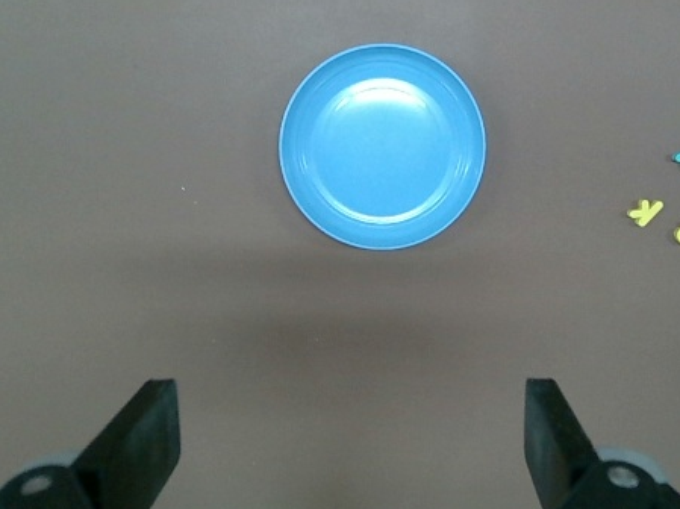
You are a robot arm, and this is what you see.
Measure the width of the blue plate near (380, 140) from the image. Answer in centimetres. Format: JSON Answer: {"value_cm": 19.6}
